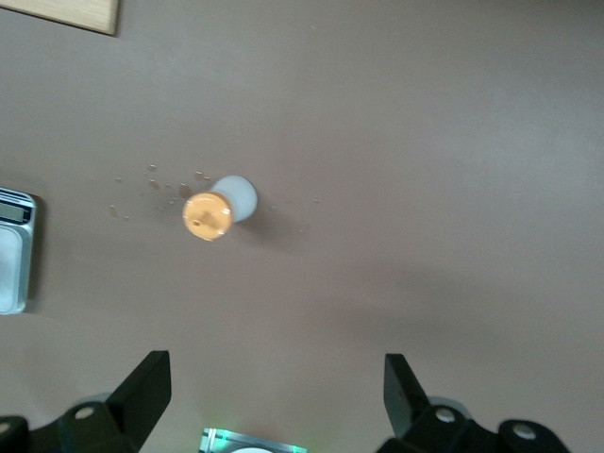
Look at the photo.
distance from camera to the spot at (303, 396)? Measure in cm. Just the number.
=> 65
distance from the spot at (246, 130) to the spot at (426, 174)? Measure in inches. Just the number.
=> 11
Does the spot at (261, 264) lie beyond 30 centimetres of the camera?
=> Yes.
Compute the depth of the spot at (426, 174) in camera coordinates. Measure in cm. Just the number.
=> 57
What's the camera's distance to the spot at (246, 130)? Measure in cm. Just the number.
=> 55
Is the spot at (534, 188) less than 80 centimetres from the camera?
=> Yes.
